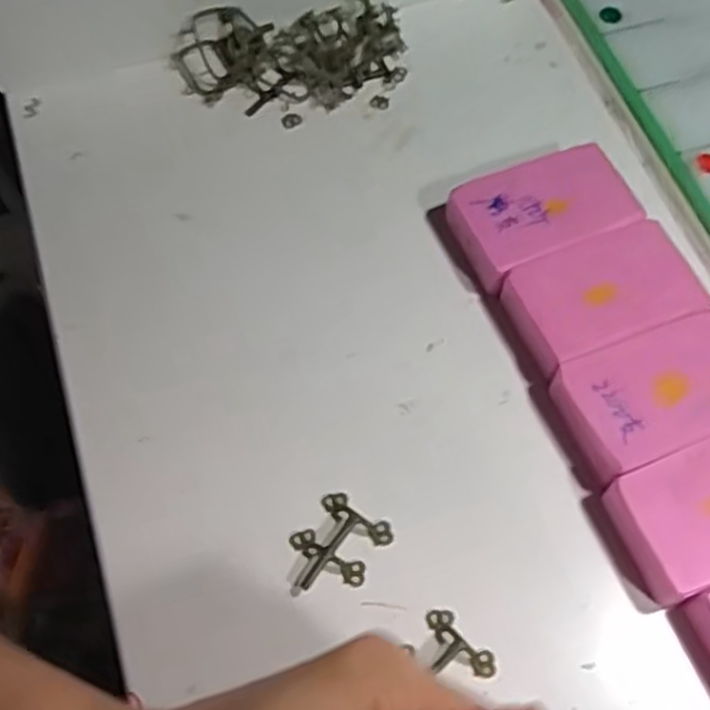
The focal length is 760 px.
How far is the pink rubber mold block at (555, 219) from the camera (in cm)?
30.4
